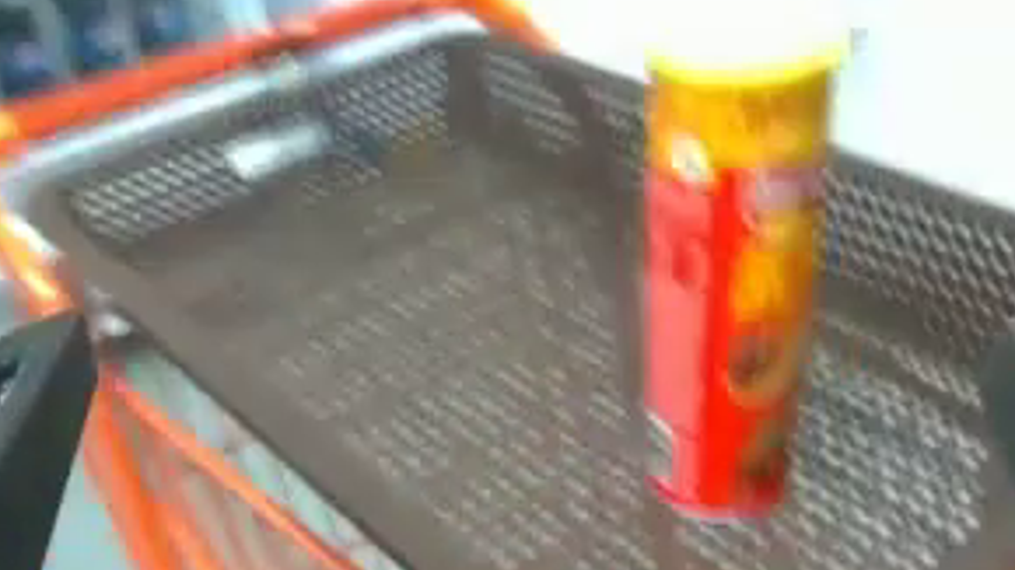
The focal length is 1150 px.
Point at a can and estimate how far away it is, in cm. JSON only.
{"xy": [740, 110], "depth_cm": 38.9}
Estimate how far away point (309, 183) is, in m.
0.76
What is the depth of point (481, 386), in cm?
59.7
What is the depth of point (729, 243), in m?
0.42
